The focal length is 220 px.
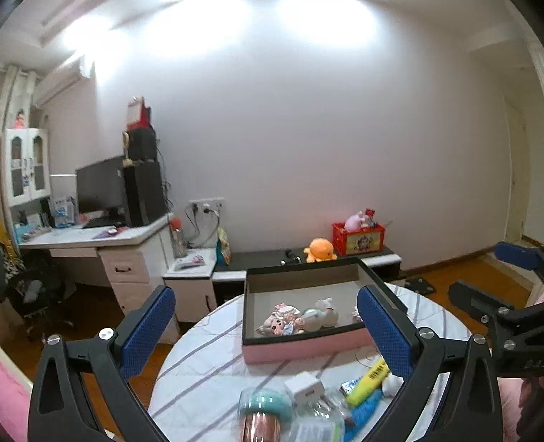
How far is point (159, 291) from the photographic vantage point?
3.64 inches

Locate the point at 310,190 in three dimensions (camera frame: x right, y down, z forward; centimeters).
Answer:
(25.9, -20.4, 144.8)

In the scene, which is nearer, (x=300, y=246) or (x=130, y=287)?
(x=130, y=287)

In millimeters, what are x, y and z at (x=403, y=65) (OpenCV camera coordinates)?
(1099, -1284, 1229)

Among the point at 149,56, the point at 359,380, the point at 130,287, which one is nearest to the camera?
the point at 359,380

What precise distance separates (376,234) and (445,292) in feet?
2.92

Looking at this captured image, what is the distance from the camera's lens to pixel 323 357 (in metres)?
0.29

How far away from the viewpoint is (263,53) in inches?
47.12

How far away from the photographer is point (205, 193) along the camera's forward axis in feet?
4.63

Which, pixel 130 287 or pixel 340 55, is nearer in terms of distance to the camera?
pixel 130 287

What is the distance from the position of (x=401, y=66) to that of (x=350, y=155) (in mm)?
983

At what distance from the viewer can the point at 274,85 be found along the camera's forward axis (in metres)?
1.26

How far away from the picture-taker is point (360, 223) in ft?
4.45

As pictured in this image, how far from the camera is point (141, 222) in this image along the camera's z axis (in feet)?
3.61

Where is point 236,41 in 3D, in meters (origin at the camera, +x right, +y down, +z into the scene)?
(-0.236, -1.273, 1.157)

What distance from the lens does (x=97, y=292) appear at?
155.7cm

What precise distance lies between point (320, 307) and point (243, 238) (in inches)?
46.38

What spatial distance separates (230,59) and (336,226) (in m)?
1.36

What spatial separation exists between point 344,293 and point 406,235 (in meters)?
1.47

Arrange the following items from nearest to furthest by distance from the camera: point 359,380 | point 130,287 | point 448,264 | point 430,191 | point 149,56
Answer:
point 359,380 → point 130,287 → point 149,56 → point 430,191 → point 448,264

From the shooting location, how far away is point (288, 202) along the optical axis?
4.786 ft

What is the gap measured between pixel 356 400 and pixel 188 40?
1.94 meters

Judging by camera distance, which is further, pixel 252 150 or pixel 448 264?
pixel 448 264
